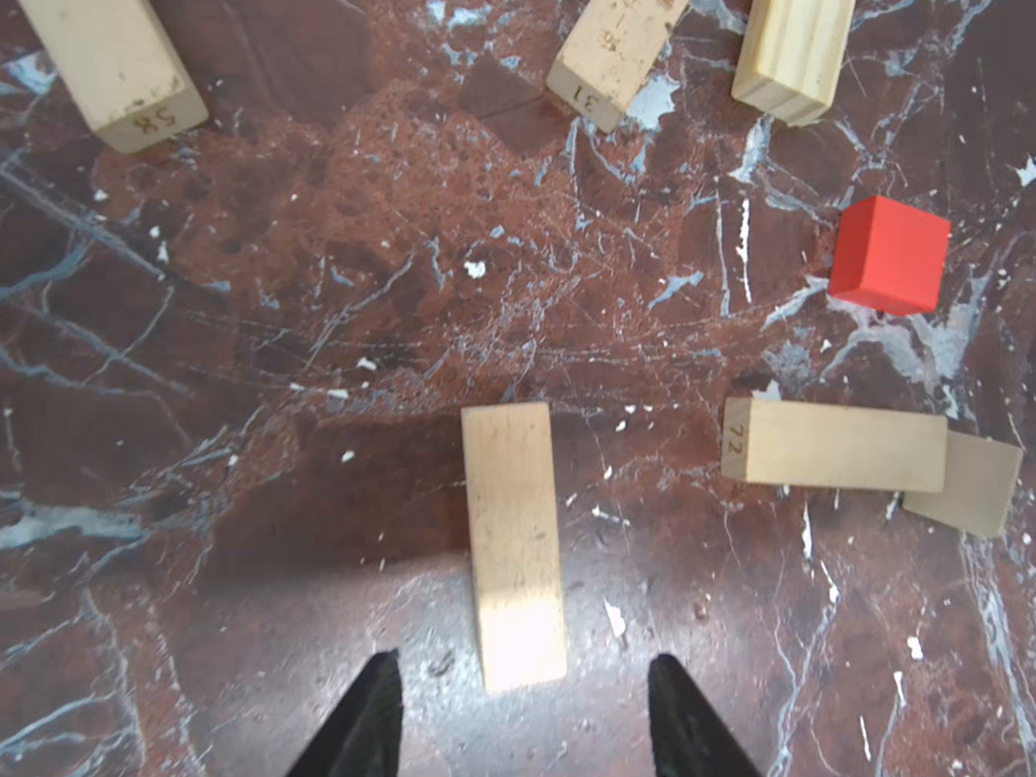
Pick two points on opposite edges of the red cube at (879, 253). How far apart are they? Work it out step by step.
Real span ~ 3.5 cm
Edges: (837, 246), (943, 265)
Span in the image = sqrt((943 - 837)**2 + (265 - 246)**2) = 108 px
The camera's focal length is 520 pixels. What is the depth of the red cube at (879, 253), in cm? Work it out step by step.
Depth = focal length * real span / span in the image = 520 * 3.5 / 108 = 16.9 cm
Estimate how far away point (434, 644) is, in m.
0.16
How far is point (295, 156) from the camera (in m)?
0.15
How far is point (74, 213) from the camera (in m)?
0.14
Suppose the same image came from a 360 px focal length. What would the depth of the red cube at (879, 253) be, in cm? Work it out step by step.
Depth = focal length * real span / span in the image = 360 * 3.5 / 108 = 11.7 cm
